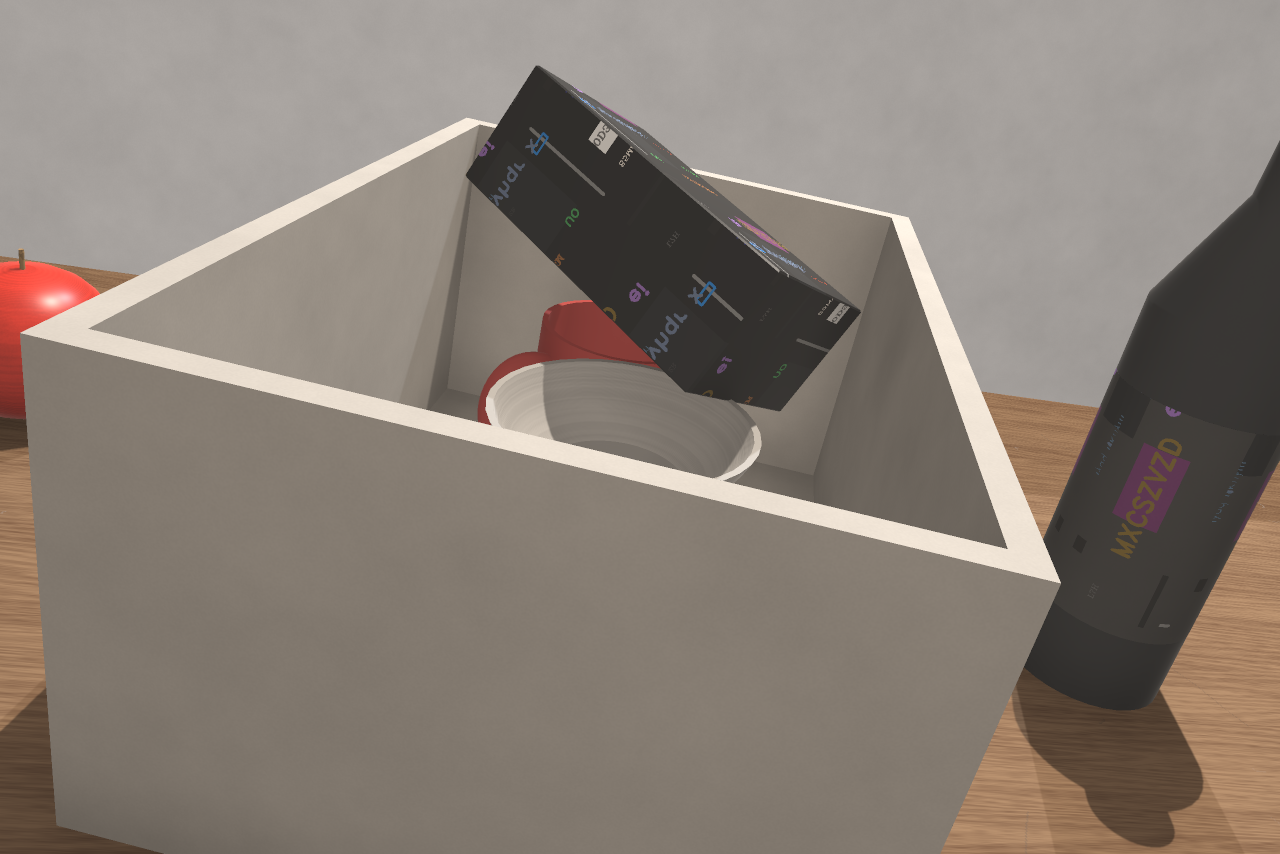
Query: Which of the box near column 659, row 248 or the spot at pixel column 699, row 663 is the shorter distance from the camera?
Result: spot at pixel column 699, row 663
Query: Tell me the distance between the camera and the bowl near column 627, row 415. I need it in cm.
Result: 47.0
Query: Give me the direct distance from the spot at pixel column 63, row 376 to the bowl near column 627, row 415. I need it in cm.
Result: 25.3
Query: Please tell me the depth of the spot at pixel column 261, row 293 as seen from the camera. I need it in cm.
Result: 36.0
